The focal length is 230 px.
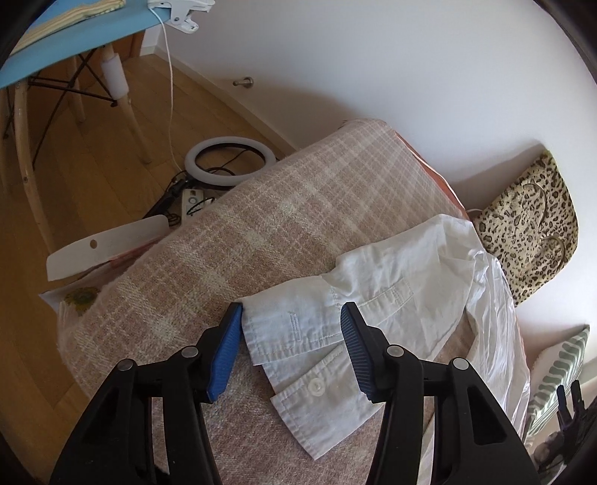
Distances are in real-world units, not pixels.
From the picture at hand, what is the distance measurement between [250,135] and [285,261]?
729 mm

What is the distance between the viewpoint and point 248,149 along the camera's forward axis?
669mm

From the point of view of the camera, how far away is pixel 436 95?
0.420 m

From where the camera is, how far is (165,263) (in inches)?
4.42

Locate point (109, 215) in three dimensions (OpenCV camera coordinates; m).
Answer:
(-0.444, -0.066, 0.403)

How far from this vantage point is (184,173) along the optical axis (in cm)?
51.6

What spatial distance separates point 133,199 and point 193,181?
0.161 meters

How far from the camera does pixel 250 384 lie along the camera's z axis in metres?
0.102

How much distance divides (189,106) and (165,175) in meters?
0.364

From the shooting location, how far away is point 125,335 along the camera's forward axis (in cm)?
8.4

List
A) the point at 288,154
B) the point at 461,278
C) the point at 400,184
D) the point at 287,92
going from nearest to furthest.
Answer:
the point at 461,278 < the point at 400,184 < the point at 287,92 < the point at 288,154

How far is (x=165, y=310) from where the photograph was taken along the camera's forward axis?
10.1 cm

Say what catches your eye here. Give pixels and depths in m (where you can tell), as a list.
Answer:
- ring light (227, 164)
- plaid-covered bed (261, 224): 0.154 m
- striped pillow (560, 377)
- buttoned cuff (295, 336): 0.120 m

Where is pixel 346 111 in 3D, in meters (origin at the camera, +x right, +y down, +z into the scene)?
(0.142, -0.382, 0.585)

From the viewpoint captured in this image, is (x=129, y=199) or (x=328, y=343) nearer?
(x=328, y=343)

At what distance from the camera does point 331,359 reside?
127 mm

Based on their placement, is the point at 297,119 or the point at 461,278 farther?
the point at 297,119

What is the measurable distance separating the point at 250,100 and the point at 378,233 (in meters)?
0.758
